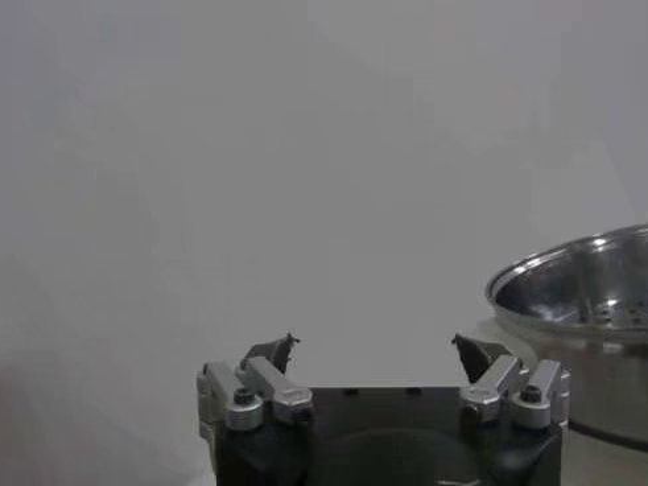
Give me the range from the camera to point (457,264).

616 mm

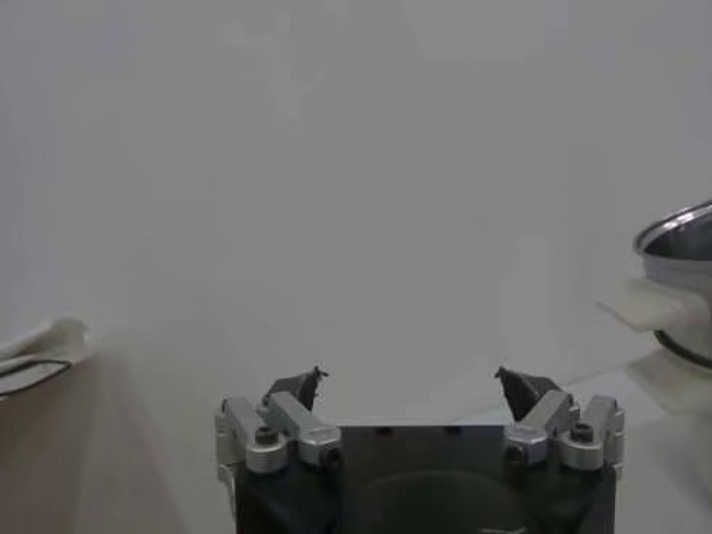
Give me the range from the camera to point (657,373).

343 mm

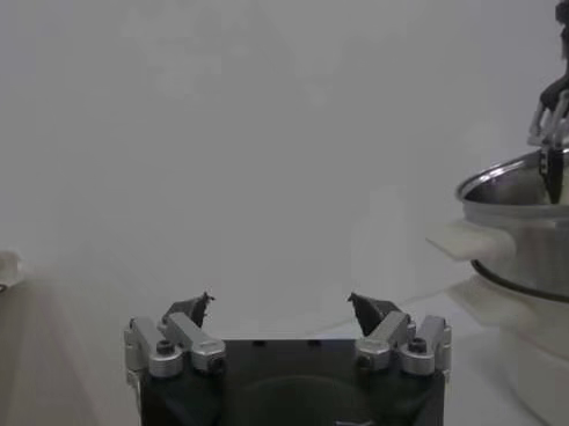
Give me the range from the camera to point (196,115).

592 mm

